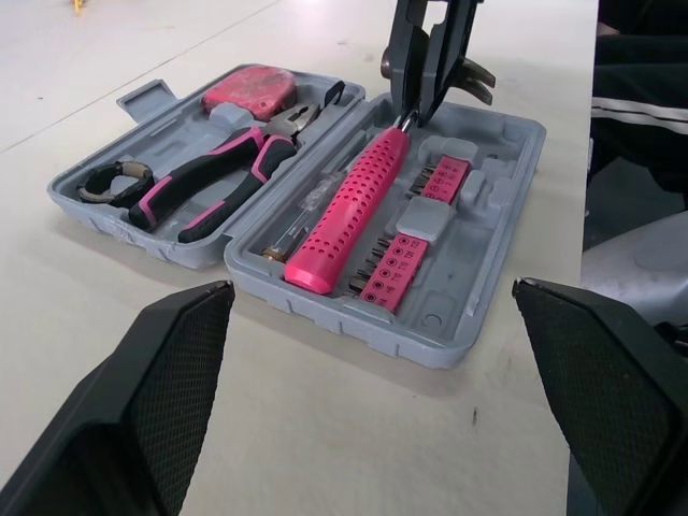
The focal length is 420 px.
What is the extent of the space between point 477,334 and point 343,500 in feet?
0.257

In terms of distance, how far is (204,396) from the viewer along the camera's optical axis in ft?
0.268

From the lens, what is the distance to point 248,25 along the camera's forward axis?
0.496 meters

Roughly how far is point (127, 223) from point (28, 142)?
169mm

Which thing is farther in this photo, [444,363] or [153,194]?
[153,194]

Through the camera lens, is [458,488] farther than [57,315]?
No

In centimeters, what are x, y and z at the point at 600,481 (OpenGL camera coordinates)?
(4.4, -3.9, -7.2)

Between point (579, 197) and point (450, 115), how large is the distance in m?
0.103

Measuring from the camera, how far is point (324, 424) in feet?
0.550

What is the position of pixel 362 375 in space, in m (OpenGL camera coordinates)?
(0.008, -0.051, -0.183)

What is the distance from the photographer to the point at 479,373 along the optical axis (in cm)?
18.1

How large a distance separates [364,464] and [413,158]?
0.636 feet

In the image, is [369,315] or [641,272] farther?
[641,272]

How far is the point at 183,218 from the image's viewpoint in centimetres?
24.5

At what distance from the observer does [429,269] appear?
0.706 feet

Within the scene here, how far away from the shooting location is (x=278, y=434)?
0.165 m

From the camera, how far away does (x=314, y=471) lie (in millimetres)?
155

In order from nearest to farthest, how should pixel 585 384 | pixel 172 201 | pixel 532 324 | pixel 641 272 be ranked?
pixel 585 384, pixel 532 324, pixel 172 201, pixel 641 272

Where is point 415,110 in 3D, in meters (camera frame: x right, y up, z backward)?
(0.043, 0.090, -0.258)

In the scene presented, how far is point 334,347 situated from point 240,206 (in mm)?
98

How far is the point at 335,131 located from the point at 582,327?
23.4cm

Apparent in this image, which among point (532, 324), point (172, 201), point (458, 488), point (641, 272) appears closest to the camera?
point (532, 324)

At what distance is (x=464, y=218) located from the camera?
0.240 meters
